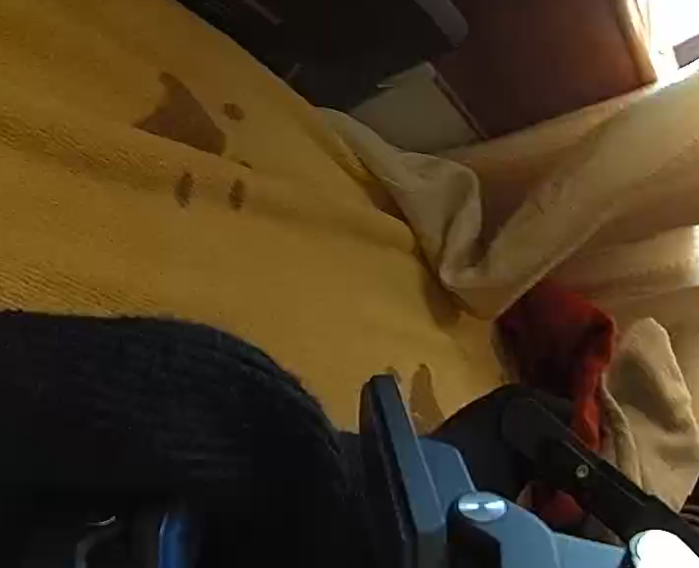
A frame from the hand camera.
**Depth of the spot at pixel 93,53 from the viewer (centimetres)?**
14.7 centimetres

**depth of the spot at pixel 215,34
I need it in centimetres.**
20.2 centimetres

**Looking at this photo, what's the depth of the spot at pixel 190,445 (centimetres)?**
8.6 centimetres

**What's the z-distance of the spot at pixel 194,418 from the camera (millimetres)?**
86 millimetres

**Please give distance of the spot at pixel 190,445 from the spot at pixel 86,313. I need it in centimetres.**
5.6 centimetres

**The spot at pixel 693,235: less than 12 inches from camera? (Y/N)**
N

